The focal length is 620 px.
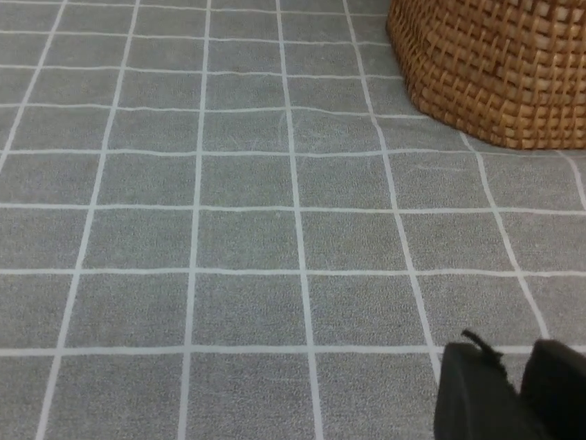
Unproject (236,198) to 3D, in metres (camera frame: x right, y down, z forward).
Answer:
(-0.027, -0.010, 0.297)

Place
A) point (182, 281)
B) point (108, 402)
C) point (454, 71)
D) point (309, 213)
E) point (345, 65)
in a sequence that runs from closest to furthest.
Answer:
point (108, 402)
point (182, 281)
point (309, 213)
point (454, 71)
point (345, 65)

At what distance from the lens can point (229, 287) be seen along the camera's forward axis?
0.26 m

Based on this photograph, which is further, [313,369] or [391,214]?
[391,214]

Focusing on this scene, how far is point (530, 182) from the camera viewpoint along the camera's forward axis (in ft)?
1.07

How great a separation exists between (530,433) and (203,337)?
0.17 meters

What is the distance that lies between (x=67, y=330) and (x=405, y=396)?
13.0 centimetres

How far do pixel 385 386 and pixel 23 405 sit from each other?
12.9 centimetres

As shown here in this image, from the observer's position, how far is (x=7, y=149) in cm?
30.9

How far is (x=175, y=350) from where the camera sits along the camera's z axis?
23.4cm

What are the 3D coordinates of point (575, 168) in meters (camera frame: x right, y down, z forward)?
(0.147, -0.027, 0.337)

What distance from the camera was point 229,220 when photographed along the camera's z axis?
0.29 metres

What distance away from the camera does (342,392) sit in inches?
8.99

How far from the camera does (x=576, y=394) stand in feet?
0.33

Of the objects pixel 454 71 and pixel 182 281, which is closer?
pixel 182 281

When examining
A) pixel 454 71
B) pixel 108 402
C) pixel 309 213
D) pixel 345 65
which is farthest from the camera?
pixel 345 65

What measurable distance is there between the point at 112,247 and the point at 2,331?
57 millimetres

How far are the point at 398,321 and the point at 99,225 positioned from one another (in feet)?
0.45

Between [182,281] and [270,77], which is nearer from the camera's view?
[182,281]

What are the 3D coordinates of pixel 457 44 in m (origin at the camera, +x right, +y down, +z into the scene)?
(0.086, -0.092, 0.335)

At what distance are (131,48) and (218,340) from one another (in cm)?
22.5

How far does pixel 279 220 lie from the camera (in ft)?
0.95

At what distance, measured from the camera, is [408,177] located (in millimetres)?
321
